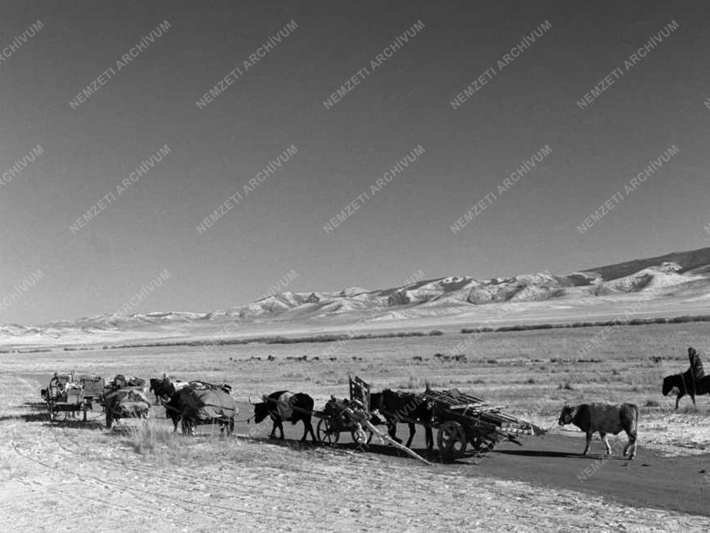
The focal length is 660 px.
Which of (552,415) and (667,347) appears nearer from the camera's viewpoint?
(552,415)

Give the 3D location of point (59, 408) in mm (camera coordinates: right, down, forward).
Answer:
(-8915, 4302, 19998)

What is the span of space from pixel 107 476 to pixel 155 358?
61.3 m

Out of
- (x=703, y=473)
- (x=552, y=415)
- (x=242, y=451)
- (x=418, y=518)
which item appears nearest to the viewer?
(x=418, y=518)

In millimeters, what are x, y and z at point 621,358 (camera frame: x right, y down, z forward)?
(18008, 6231, 44844)

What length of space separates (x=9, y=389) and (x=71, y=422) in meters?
16.5

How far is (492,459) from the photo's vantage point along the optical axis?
1394 cm

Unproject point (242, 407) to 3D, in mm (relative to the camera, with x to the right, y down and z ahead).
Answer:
(-4117, 5132, 24147)

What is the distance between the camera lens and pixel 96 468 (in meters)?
12.9

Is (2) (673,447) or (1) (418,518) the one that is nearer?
(1) (418,518)

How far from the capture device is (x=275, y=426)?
17135mm

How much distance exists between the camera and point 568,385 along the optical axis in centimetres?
2734

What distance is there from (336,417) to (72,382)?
1198 cm

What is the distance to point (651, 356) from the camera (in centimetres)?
4378

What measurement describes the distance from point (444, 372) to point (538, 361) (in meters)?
10.5

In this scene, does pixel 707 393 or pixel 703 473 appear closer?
pixel 703 473

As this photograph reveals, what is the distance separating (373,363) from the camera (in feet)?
162

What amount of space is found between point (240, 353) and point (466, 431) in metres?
67.4

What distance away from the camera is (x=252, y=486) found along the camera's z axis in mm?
11441

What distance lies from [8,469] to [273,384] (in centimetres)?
2145

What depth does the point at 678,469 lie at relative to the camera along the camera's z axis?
12.6m

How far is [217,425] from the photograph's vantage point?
17570mm

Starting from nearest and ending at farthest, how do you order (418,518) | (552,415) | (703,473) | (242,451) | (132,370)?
(418,518), (703,473), (242,451), (552,415), (132,370)
